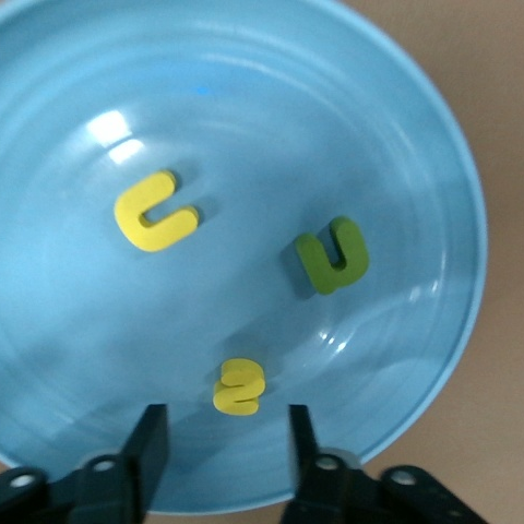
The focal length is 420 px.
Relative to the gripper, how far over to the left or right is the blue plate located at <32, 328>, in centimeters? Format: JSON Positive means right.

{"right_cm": -7.2}

